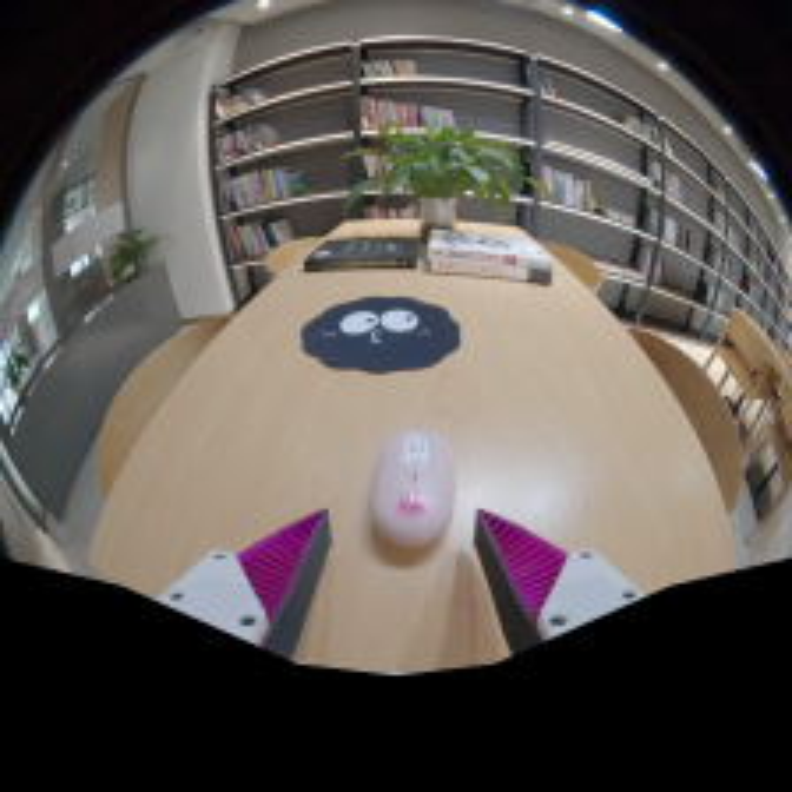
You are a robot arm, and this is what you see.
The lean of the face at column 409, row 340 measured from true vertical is 88 deg.
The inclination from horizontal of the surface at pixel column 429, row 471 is 14 deg.
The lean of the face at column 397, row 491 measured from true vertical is 73 deg.
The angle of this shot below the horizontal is 42 deg.
